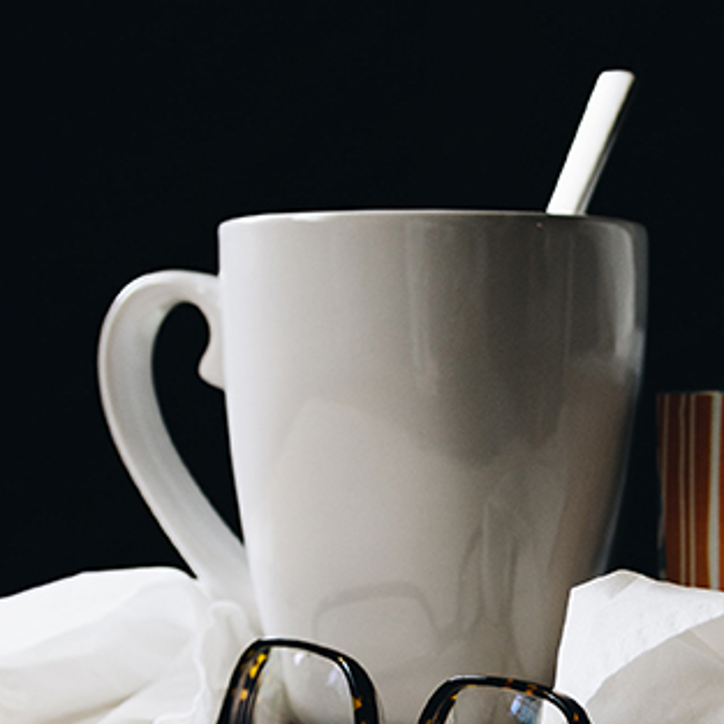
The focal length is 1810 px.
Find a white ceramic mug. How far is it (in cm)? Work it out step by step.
Position in the image: (401, 429)
Endpoints: (109, 419), (628, 438)
Span in the image = √((628 − 109)² + (438 − 419)²) = 519 px
Actual span ≈ 12.9 cm
Depth = focal length × actual span / span in the image = 1810 × 12.9 / 519 = 45.0 cm
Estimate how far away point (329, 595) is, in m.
0.457
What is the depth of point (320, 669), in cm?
45.4
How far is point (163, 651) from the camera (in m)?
0.500
